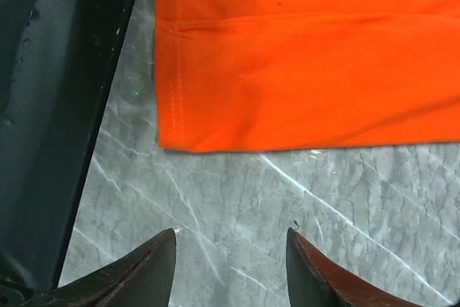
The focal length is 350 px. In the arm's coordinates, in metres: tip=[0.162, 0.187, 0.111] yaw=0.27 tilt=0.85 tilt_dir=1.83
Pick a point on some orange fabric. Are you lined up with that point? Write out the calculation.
Orange fabric: pixel (266, 67)
Where the gripper would land, going straight down: (234, 218)
Error right in the image ≈ 0.024 m
Error up in the image ≈ 0.108 m
Image right, in the arm's axes = (cos(yaw), sin(yaw)) = (cos(0.27), sin(0.27)) = (0.964, 0.267)
Image up, in the arm's axes = (-sin(yaw), cos(yaw)) = (-0.267, 0.964)
Move = error right × image right + error up × image up = 0.024 × (0.964, 0.267) + 0.108 × (-0.267, 0.964) = (-0.006, 0.111) m
Target = tip + move = (0.162, 0.187) + (-0.006, 0.111) = (0.156, 0.298) m
Distance to move = √((-0.006)² + 0.111²) = 0.111 m
Lined up (within 0.02 m)? 0.111 ≥ 0.02, so no
